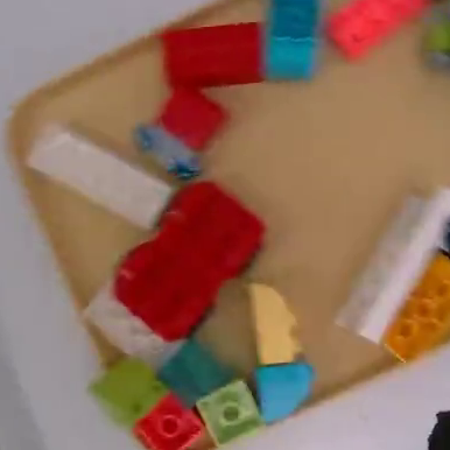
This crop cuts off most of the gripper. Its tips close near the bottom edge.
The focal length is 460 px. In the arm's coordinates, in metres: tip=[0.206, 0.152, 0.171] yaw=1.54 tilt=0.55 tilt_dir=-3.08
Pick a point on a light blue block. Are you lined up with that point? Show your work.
Light blue block: at (285, 389)
Spot straight below the gripper: (229, 356)
Offset right in the picture ~ 0.033 m
Offset up in the picture ~ -0.017 m
Picture right, in the arm's axes = (cos(yaw), sin(yaw)) = (cos(1.54), sin(1.54)) = (0.031, 1.000)
Picture up, in the arm's axes = (-sin(yaw), cos(yaw)) = (-1.000, 0.031)
Move = offset right * picture right + offset up * picture up = 0.033 * (0.031, 1.000) + (-0.017) * (-1.000, 0.031) = (0.018, 0.032) m
Goal = tip + move = (0.206, 0.152) + (0.018, 0.032) = (0.224, 0.184) m
Distance to move = sqrt(0.018**2 + 0.032**2) = 0.037 m
Lined up (within 0.02 m)? 0.037 >= 0.02, so no
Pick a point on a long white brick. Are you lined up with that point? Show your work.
Long white brick: at (400, 266)
Spot straight below the gripper: (229, 356)
Offset right in the picture ~ 0.097 m
Offset up in the picture ~ 0.054 m
Picture right, in the arm's axes = (cos(yaw), sin(yaw)) = (cos(1.54), sin(1.54)) = (0.031, 1.000)
Picture up, in the arm's axes = (-sin(yaw), cos(yaw)) = (-1.000, 0.031)
Move = offset right * picture right + offset up * picture up = 0.097 * (0.031, 1.000) + 0.054 * (-1.000, 0.031) = (-0.051, 0.099) m
Goal = tip + move = (0.206, 0.152) + (-0.051, 0.099) = (0.155, 0.251) m
Distance to move = sqrt((-0.051)**2 + 0.099**2) = 0.111 m
Lined up (within 0.02 m)? 0.111 >= 0.02, so no
